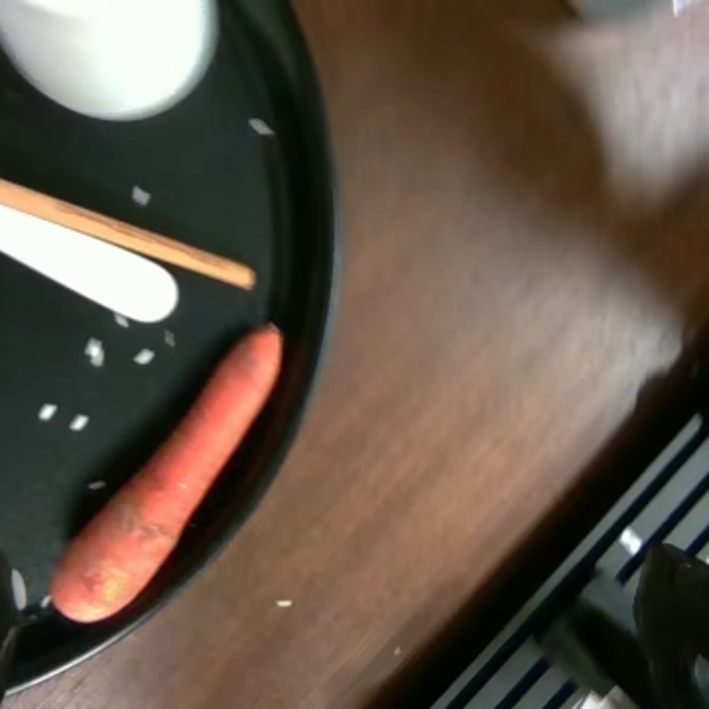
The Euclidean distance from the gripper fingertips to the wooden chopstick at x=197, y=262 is 17cm.
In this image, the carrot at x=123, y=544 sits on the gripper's left.
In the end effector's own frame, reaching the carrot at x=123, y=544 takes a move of 7cm to the left, 9cm down and 10cm forward.
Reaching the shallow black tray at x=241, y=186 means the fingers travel 4cm to the left, 2cm up and 18cm forward.
